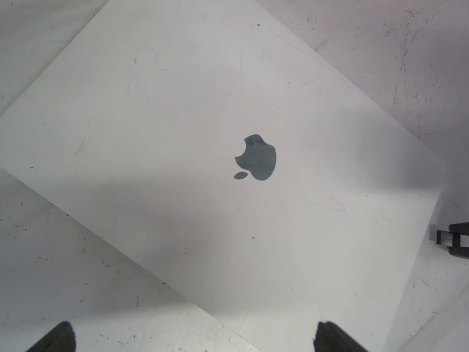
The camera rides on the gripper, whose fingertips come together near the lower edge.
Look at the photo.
Question: how far is the apple logo at <256, 160> off the gripper centerline, left or right? A rough figure will do.
Answer: 43 mm to the right

Question: How far in front of the tool tip does the apple logo at <256, 160> sit along the tool axis, ignoring sideways offset? A rough figure will do.
Answer: 111 mm

